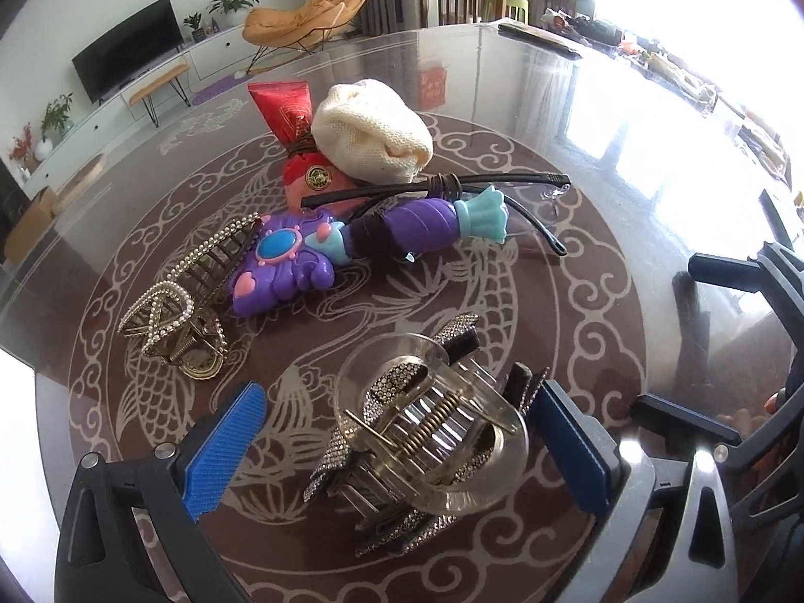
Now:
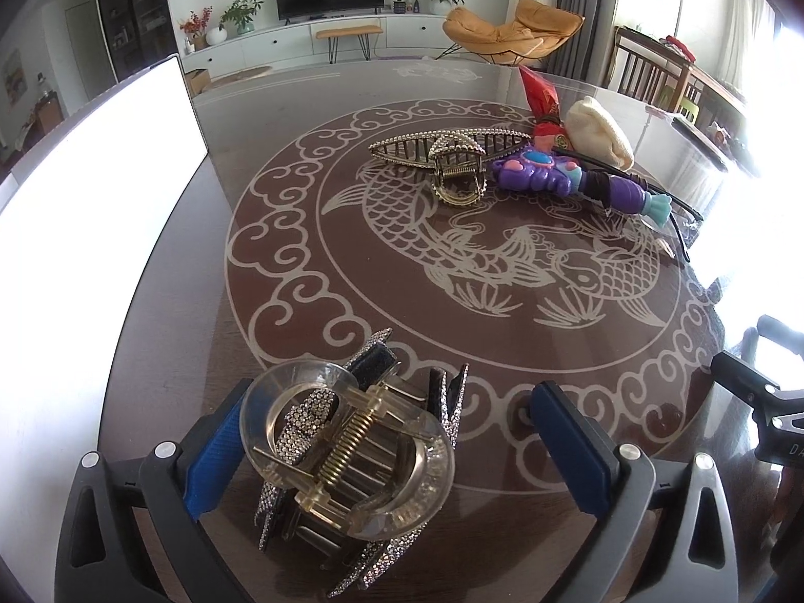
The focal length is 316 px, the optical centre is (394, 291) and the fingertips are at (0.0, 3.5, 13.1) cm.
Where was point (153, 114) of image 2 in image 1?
out of view
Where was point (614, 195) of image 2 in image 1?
[402, 238]
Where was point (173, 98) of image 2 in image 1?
out of view
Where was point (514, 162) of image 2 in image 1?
[245, 277]
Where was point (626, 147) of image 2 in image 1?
[410, 136]
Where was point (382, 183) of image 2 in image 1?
[144, 372]
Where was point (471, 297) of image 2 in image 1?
[260, 507]
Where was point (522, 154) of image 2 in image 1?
[257, 248]
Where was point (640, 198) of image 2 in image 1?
[446, 221]
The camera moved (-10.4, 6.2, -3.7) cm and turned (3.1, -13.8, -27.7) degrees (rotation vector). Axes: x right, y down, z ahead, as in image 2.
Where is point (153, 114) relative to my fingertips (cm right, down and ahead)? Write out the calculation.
Match in image 1: out of view, so can't triangulate
Depth ≈ 14.9 cm
Right of the camera ≈ -17.2 cm
Down from the camera ≈ -12.7 cm
Offset = (right, down, depth) − fingertips = (-17.2, -12.7, 14.9) − (0.0, 3.5, 13.1) = (-17.2, -16.2, 1.8) cm
Between the fingers? no
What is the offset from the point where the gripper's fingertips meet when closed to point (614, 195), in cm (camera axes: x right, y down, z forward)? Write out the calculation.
Match in image 1: (402, 238)
Lens distortion: too large to triangulate
Depth ≈ 16.5 cm
Right of the camera ≈ 14.6 cm
Down from the camera ≈ -6.4 cm
Offset = (right, down, depth) − fingertips = (14.6, -6.4, 16.5) − (0.0, 3.5, 13.1) = (14.6, -9.9, 3.4) cm
Between the fingers? no
